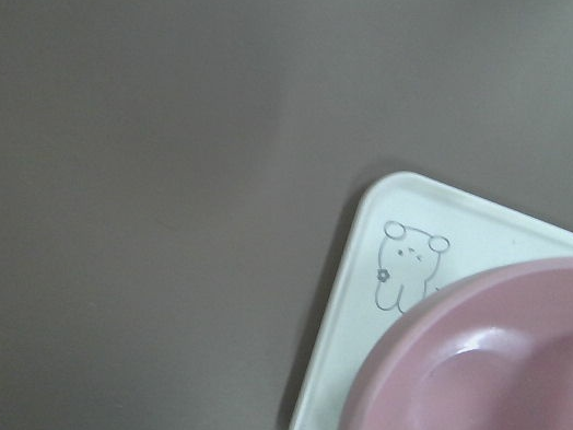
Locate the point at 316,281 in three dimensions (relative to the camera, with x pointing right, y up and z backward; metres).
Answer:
(0.020, -0.045, -0.341)

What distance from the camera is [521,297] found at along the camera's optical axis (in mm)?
189

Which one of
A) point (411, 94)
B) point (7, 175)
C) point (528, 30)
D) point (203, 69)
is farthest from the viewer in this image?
point (528, 30)

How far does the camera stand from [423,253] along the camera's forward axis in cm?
37.0

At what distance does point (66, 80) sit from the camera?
0.273 meters

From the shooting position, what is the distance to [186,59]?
0.968 feet

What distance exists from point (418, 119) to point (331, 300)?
0.463 feet

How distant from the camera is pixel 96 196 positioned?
28.4cm

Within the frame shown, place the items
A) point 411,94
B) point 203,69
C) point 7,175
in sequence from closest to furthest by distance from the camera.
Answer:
point 7,175, point 203,69, point 411,94

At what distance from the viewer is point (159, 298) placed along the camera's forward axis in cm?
30.3

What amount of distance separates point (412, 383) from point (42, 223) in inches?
8.06

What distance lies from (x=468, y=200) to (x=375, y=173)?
8.1 centimetres

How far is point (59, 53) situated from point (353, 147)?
0.605 feet

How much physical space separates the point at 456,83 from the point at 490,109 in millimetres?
38

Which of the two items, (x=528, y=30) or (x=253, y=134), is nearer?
(x=253, y=134)

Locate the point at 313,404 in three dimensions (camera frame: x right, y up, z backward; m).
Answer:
(0.018, -0.128, -0.347)

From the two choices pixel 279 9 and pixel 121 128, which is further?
pixel 279 9

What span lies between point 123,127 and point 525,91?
0.303 m

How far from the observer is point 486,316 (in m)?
0.195

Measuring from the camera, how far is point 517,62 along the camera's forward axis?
0.389 meters

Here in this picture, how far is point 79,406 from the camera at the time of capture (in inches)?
11.48

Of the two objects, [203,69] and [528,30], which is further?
[528,30]

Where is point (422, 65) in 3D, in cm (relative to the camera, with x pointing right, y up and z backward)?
(9.6, 10.6, -35.6)
